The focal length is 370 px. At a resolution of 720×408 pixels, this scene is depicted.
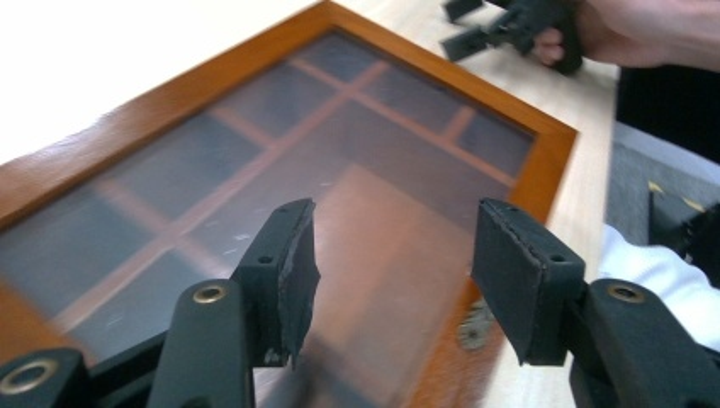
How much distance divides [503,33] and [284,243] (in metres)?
0.317

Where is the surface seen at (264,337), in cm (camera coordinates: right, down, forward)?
(-2.0, 2.7, 7.6)

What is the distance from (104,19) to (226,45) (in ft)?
0.323

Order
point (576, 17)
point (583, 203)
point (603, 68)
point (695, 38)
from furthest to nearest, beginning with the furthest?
point (603, 68) > point (576, 17) > point (695, 38) > point (583, 203)

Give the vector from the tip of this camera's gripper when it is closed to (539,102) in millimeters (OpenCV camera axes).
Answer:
(161, -104, 237)

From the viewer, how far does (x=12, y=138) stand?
8.56 inches

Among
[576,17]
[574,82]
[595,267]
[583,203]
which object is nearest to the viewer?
[595,267]

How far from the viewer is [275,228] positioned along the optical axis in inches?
3.53

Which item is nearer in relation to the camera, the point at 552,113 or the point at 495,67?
the point at 552,113

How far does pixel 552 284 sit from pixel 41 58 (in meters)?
0.345

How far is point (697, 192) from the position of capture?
147.4 centimetres

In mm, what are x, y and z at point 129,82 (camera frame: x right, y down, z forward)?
(-166, -88, 263)

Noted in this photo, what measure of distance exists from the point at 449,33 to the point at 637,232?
1.272 metres

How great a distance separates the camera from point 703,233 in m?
0.410

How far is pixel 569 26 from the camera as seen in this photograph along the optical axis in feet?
1.138

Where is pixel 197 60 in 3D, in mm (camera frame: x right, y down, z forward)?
(-129, -115, 292)

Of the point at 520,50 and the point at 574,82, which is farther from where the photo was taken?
the point at 574,82

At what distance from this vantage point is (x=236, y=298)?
0.068 m

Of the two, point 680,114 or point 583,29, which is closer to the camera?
point 583,29

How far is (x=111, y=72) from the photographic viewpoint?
0.871ft

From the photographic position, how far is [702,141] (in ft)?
4.432

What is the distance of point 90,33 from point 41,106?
87mm

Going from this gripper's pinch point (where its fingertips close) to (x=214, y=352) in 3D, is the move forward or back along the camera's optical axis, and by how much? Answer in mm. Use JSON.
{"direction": "back", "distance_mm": 59}

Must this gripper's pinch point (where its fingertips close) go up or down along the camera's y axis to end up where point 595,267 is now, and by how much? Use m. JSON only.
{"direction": "down", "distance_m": 0.036}

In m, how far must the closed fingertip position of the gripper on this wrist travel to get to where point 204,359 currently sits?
0.070

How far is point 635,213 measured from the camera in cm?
133.8

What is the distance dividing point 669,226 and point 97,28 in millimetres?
1652
